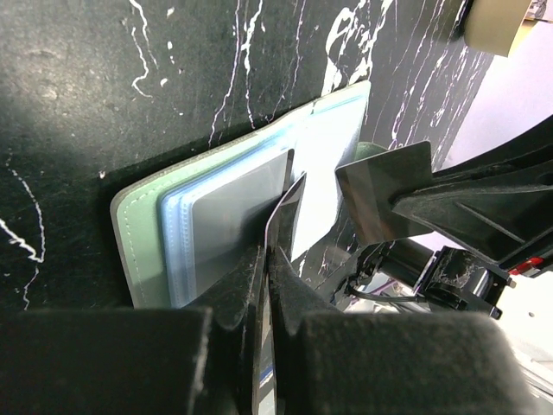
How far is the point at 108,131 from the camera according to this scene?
0.275 feet

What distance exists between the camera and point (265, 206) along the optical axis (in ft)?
0.467

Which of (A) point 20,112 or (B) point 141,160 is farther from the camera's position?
(B) point 141,160

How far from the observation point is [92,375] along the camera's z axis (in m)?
0.030

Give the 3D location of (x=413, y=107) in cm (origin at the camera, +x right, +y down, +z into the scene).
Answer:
(12.5, -8.9, 29.3)

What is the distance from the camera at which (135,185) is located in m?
0.090

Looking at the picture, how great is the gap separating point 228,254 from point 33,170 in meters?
0.075

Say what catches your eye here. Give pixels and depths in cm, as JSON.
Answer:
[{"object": "thin credit card", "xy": [286, 201], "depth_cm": 15.5}]

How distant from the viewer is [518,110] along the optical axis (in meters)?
0.564

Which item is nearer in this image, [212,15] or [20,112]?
[20,112]

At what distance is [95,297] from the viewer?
105 mm

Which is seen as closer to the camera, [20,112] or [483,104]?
[20,112]

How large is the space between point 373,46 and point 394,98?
0.076m

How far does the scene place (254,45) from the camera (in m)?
0.110

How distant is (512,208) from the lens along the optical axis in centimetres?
19.9

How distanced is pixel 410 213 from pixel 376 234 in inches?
1.28

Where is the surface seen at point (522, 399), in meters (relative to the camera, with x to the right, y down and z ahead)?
(0.022, 0.017, 0.029)

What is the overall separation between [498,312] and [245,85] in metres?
0.428
